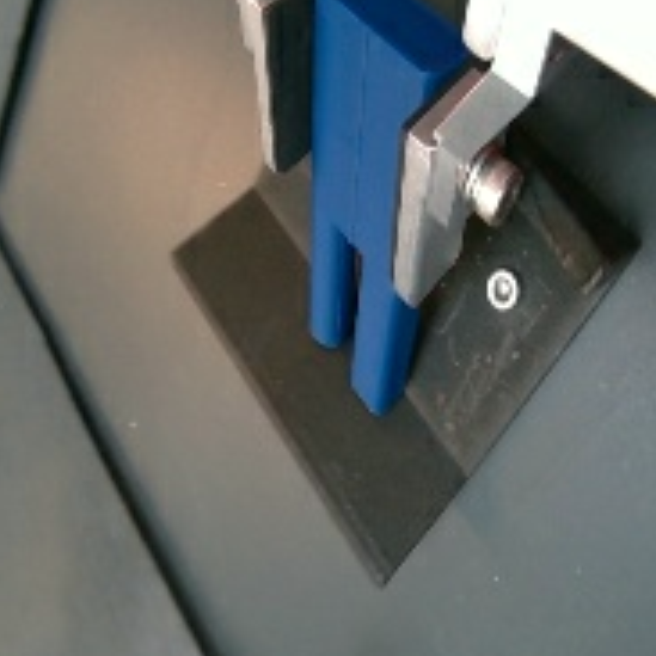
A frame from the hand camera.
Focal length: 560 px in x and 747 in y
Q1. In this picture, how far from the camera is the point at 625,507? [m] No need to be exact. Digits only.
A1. 0.17

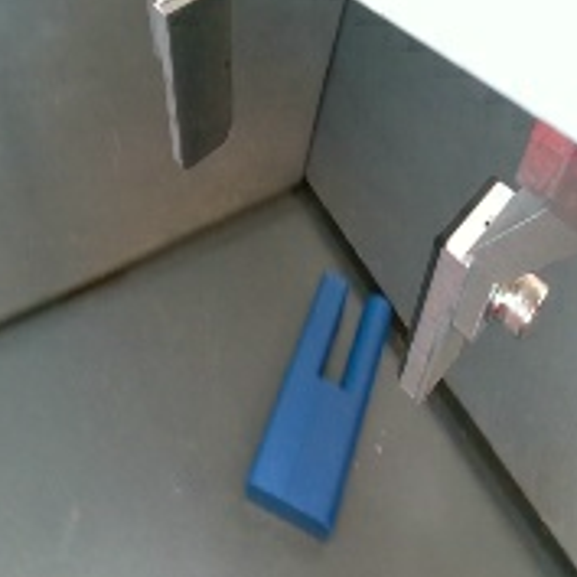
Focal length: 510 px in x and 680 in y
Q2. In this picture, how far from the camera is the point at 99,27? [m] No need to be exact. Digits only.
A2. 0.26

